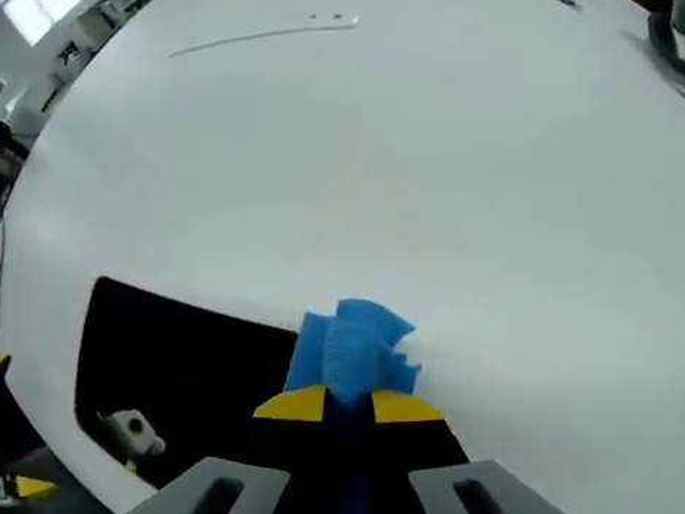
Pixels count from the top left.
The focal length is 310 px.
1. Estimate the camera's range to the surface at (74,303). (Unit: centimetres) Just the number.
22.7
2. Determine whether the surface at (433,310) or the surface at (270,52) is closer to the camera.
surface at (433,310)
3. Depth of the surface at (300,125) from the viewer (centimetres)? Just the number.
24.3
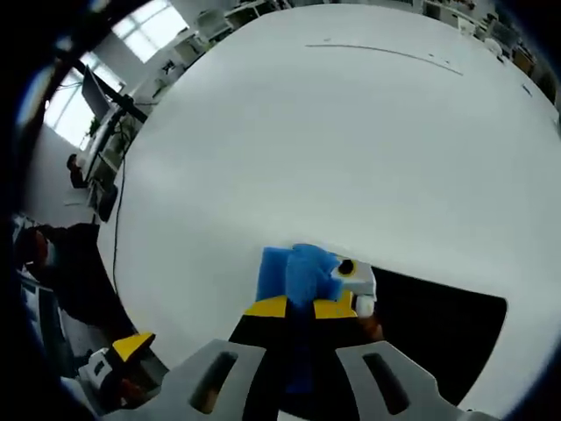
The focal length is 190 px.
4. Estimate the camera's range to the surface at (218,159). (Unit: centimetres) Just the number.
20.6
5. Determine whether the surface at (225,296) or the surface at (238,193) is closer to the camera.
surface at (225,296)
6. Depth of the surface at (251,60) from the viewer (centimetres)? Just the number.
28.3
